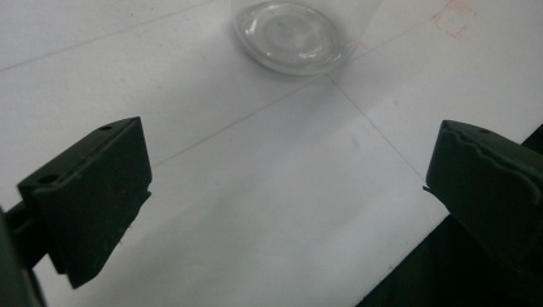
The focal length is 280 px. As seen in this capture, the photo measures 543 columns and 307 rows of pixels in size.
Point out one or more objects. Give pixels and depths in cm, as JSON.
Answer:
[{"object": "jar", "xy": [291, 35], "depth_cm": 19.0}]

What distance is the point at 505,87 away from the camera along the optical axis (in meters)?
0.198

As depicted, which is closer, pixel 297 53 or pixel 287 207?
pixel 287 207

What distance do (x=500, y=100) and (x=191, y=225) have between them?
0.218 meters

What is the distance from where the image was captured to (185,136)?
14.8 cm

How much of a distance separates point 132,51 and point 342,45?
0.136 metres

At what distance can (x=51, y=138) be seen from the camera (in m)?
0.138

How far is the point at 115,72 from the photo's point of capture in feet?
0.524

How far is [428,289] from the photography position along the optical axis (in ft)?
0.430

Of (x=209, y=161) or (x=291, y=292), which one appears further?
(x=209, y=161)

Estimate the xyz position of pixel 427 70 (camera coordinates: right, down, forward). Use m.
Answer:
(0.109, -0.058, 0.193)

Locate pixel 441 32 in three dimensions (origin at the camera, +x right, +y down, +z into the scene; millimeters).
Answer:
(131, -94, 213)

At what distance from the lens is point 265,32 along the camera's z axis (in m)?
0.187

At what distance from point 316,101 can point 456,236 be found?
0.105m

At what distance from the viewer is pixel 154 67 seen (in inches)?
6.48

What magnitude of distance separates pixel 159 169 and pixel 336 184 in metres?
0.091

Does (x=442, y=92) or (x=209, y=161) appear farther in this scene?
(x=442, y=92)

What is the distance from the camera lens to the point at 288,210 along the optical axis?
0.454 feet
